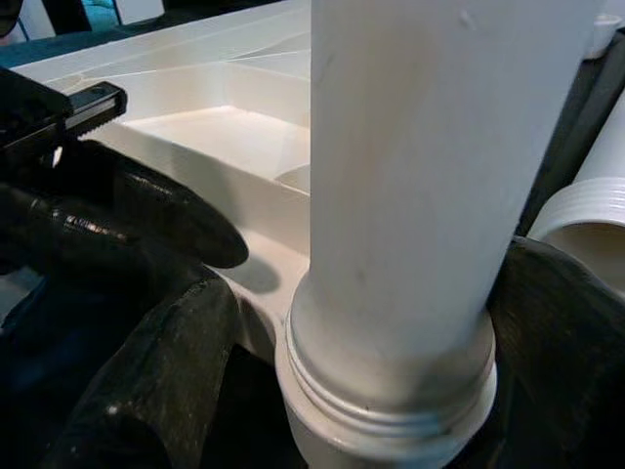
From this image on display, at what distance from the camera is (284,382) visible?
0.08 metres

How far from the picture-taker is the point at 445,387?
76 millimetres

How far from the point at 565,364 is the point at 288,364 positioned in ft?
0.17

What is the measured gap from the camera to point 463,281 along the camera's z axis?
0.07m

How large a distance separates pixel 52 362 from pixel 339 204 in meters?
0.13

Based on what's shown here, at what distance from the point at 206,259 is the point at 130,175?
3.6cm

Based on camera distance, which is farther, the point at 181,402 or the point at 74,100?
the point at 74,100

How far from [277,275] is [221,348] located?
3.32 inches

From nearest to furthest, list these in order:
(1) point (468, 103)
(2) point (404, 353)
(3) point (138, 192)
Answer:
1. (1) point (468, 103)
2. (2) point (404, 353)
3. (3) point (138, 192)

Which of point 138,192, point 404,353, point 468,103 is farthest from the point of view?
point 138,192

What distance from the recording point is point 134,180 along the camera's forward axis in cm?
12.4

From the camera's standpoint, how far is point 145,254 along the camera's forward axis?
3.96 inches

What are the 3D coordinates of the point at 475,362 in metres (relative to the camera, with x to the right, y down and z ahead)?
(0.032, 0.026, 0.077)

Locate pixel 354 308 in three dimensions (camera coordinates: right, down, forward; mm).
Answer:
(8, 14, 71)

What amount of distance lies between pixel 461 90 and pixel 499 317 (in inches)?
1.90

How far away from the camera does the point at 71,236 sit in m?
0.10

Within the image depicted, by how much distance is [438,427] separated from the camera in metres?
0.08

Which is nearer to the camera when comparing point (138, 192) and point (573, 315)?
point (573, 315)

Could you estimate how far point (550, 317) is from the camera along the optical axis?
6.9 cm

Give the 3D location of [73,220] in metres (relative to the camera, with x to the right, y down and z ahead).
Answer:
(-0.059, -0.002, 0.099)

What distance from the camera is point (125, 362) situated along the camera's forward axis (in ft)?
0.21
